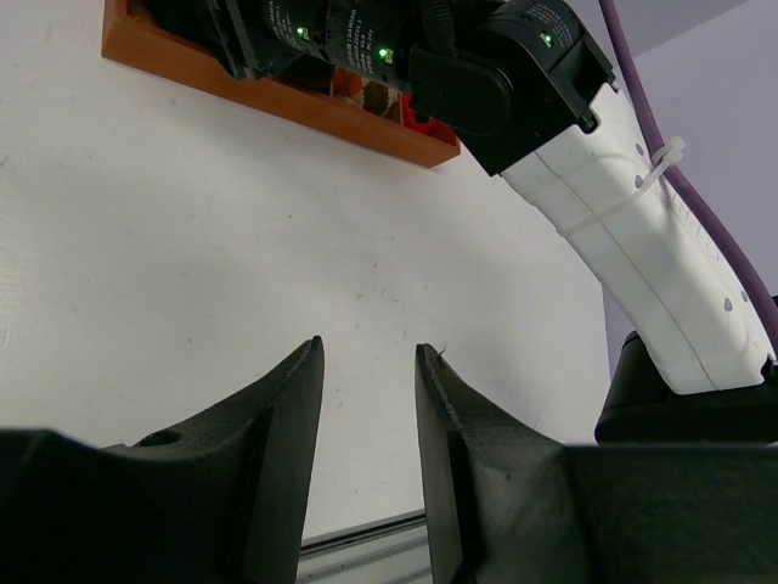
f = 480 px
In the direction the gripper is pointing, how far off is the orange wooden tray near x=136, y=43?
About 26.9 cm along the axis.
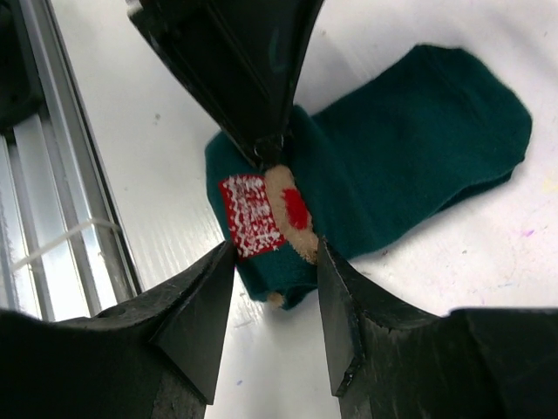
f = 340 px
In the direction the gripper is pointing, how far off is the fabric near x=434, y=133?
About 5.9 cm along the axis.
